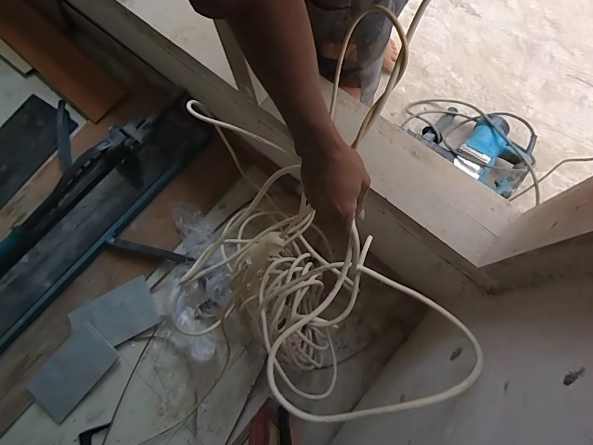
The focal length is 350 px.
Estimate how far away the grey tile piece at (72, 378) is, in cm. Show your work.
Edges: (103, 336), (40, 406)
Real size ≈ 24.2 cm
Size in pixels = √((103 - 40)² + (406 - 336)²) = 94 px
Distance = focal length · real size / size in pixels = 350 · 24.2 / 94 = 90.1 cm
